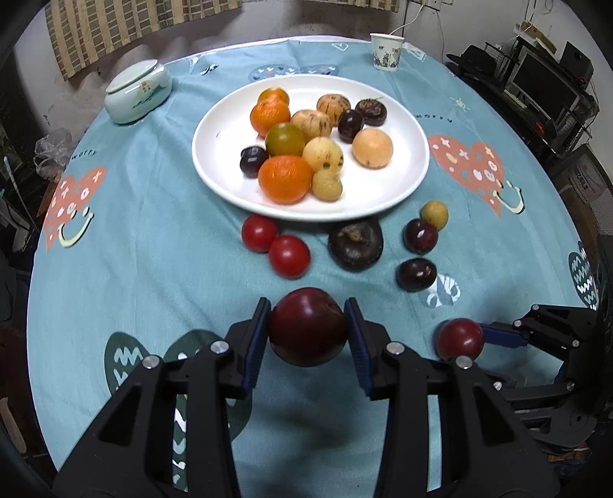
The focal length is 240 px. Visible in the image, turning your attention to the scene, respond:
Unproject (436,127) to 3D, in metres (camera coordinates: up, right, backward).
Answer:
(0.174, 0.196, -0.284)

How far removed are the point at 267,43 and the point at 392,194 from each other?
0.540 meters

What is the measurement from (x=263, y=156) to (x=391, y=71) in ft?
1.284

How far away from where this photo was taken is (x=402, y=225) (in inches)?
8.10

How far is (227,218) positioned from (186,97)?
284 millimetres

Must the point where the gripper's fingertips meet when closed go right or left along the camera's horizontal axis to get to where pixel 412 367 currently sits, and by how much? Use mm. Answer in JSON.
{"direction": "right", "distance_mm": 35}

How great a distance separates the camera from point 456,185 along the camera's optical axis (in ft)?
0.762

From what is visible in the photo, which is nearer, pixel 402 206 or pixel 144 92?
pixel 402 206

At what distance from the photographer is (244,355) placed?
7.5cm

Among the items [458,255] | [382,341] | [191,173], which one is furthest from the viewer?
[191,173]

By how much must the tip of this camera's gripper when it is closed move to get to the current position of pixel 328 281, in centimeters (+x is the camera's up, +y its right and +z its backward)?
(0.5, 1.7, -5.1)

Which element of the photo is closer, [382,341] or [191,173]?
[382,341]

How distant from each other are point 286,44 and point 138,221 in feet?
1.703

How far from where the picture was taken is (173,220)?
7.84 inches

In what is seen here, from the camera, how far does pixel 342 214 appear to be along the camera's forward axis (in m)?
0.167

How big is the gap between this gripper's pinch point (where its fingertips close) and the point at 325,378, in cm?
6.5

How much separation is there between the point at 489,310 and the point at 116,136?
561mm

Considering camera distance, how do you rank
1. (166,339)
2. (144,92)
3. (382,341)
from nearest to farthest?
(382,341) < (166,339) < (144,92)

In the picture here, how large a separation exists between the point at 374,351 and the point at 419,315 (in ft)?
0.387

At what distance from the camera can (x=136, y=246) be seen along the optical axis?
184 millimetres

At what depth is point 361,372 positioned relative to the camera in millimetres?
77

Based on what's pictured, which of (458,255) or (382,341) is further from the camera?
(458,255)

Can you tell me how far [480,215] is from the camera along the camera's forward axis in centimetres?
21.7

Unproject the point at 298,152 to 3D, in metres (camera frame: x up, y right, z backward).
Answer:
(0.085, -0.008, -0.210)

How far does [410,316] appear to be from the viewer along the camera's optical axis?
0.170 metres

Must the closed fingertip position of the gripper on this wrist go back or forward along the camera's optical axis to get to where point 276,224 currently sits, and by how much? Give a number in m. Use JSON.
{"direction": "forward", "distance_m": 0.053}

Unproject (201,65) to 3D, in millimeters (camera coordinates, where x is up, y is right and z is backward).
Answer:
(398, -234, -375)
